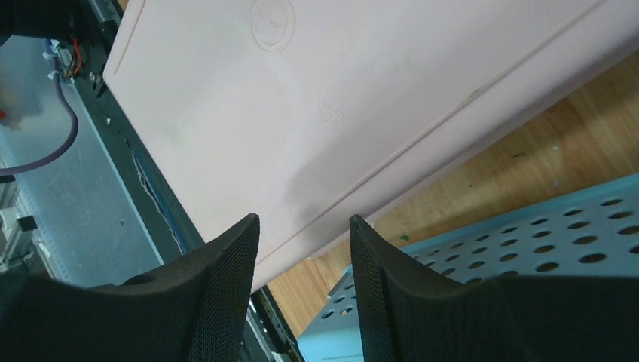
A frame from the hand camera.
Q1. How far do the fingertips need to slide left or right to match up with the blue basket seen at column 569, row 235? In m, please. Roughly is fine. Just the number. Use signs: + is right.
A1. 0.11

